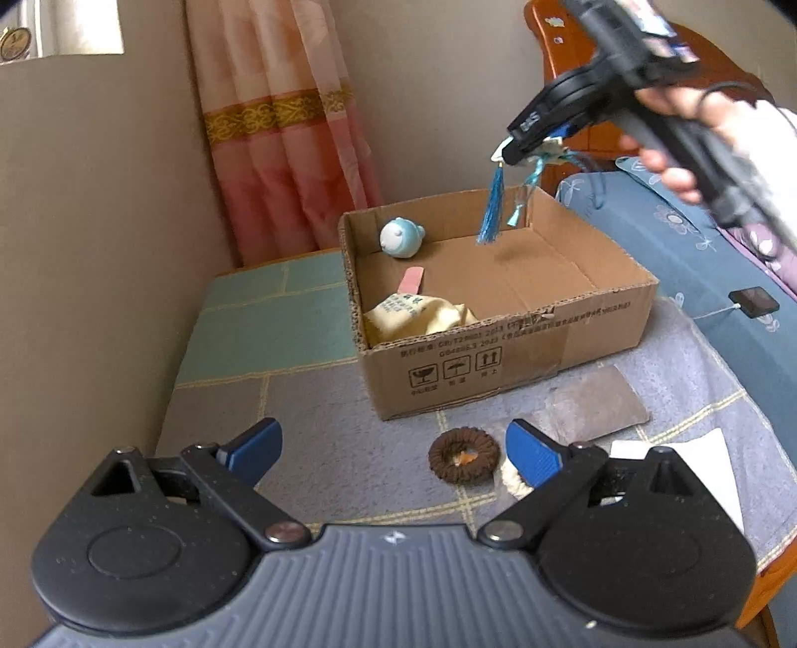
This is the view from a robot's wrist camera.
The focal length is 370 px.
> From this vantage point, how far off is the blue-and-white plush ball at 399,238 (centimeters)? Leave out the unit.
40.7
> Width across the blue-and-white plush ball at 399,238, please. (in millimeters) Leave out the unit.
48
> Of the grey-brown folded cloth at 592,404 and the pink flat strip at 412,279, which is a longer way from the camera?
pink flat strip
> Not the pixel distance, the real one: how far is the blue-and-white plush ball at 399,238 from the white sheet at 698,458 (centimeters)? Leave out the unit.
36.4
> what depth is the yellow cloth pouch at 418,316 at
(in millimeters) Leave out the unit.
299
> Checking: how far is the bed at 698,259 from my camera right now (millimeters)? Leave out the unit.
612
